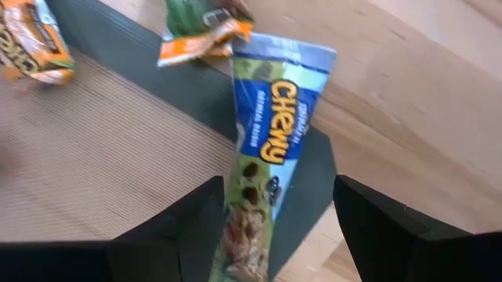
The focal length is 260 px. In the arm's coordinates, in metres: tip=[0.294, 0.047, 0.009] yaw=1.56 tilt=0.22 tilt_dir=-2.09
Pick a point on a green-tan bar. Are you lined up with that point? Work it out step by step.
Green-tan bar: at (205, 30)
Where the gripper would land: (278, 185)
Error right in the picture ≈ -0.031 m
Error up in the picture ≈ 0.063 m
Picture right, in the arm's axes = (cos(yaw), sin(yaw)) = (cos(1.56), sin(1.56)) = (0.011, 1.000)
Picture up, in the arm's axes = (-sin(yaw), cos(yaw)) = (-1.000, 0.011)
Move = error right · picture right + error up · picture up = -0.031 · (0.011, 1.000) + 0.063 · (-1.000, 0.011) = (-0.063, -0.030) m
Goal = tip + move = (0.294, 0.047) + (-0.063, -0.030) = (0.231, 0.017) m
Distance to move = √((-0.063)² + (-0.030)²) = 0.070 m
Lined up (within 0.02 m)? 0.070 ≥ 0.02, so no
